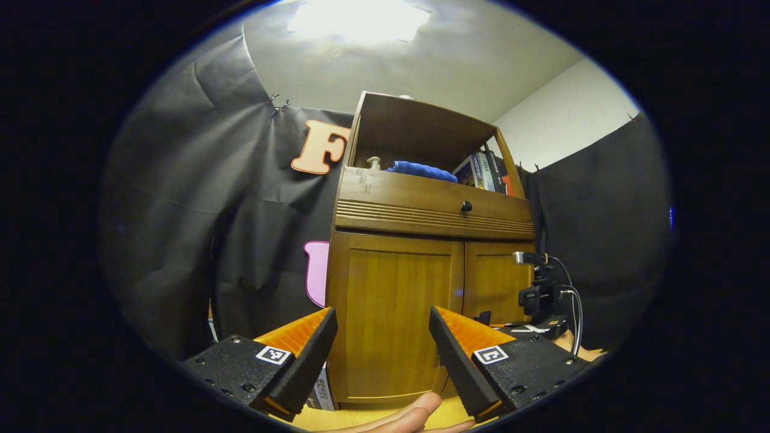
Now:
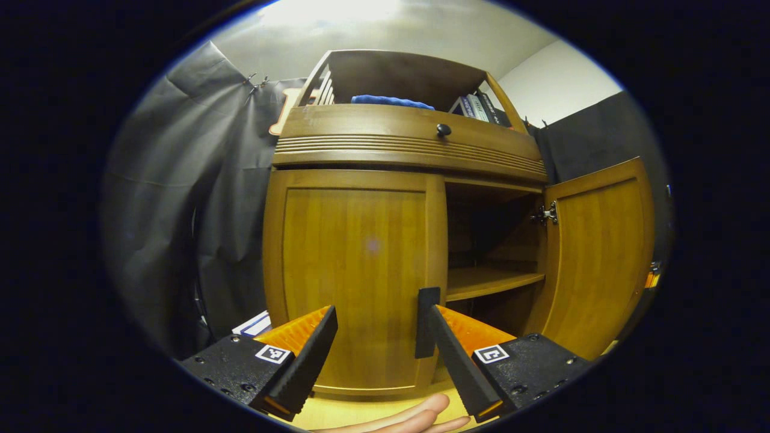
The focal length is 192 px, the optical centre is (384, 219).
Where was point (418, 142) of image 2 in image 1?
[448, 216]
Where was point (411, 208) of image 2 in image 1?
[440, 267]
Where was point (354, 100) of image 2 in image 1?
[396, 166]
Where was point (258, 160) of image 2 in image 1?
[279, 194]
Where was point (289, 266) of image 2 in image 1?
[351, 309]
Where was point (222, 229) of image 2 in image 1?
[242, 258]
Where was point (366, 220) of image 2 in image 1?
[411, 276]
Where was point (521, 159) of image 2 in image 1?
[517, 223]
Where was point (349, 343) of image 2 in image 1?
[389, 363]
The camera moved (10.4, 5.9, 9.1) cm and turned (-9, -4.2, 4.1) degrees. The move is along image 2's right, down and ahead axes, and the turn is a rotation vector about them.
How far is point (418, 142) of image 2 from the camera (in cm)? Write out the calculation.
Match in image 1: (448, 216)
Lens distortion: too large to triangulate
Depth by eye ~ 27.9 cm
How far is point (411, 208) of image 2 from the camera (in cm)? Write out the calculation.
Match in image 1: (440, 267)
Lens distortion: too large to triangulate
Depth by eye ~ 26.6 cm
